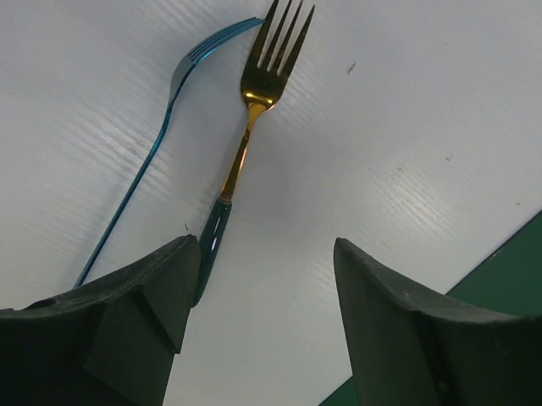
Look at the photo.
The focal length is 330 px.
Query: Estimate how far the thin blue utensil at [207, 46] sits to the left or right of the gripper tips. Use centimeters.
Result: 2.8 centimeters to the left, more or less.
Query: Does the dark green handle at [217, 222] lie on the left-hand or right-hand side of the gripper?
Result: Confirmed: left.
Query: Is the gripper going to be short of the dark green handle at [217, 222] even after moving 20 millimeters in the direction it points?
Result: yes
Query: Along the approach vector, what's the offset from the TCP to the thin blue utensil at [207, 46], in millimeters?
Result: Roughly 77 millimeters ahead of the tips.
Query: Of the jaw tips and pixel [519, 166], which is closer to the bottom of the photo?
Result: The jaw tips are nearer the bottom of the photo than pixel [519, 166].
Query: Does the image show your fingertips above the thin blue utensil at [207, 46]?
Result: No.
